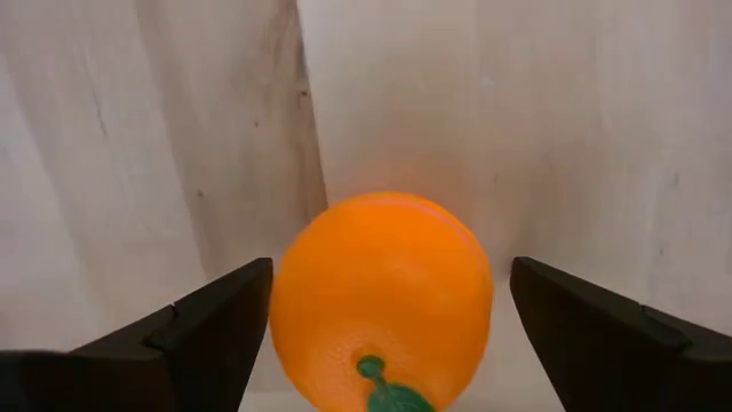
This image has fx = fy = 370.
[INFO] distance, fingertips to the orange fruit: 3.2 centimeters
